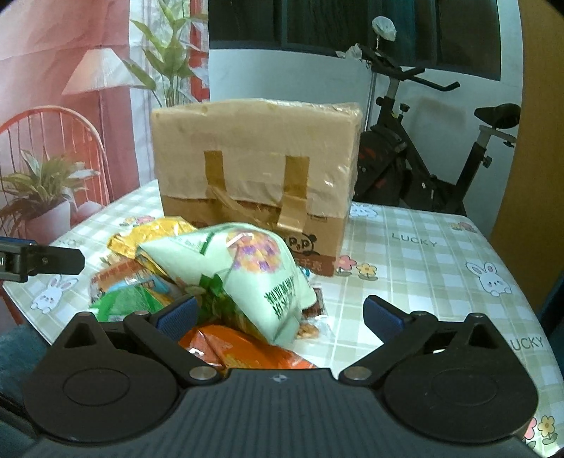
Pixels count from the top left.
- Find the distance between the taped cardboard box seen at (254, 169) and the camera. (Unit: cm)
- 31.4 cm
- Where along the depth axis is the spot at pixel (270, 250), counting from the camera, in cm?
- 22.5 cm
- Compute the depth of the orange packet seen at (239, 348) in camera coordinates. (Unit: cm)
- 18.4 cm
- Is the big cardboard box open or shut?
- Shut and taped
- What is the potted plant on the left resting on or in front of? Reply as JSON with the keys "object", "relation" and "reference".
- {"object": "potted plant", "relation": "in front of", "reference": "red chair back"}
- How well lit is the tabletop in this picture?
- The tabletop is brightly and fairly evenly lit, so the things on it are easy to see.
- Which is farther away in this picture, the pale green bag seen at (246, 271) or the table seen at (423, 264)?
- the table
